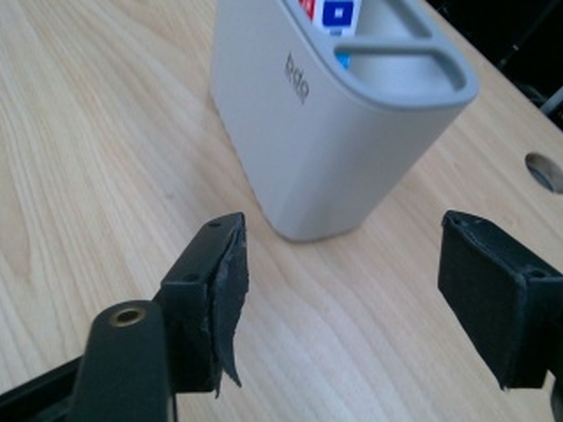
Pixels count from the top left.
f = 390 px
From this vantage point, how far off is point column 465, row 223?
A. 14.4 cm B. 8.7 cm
B. 8.7 cm
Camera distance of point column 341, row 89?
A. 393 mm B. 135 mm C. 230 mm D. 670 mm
B. 135 mm
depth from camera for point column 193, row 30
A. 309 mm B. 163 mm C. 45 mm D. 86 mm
A. 309 mm
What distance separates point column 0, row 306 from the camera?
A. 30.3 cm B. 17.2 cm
B. 17.2 cm
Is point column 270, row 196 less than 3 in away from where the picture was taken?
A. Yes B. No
B. No
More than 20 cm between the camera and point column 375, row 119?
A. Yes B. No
B. No
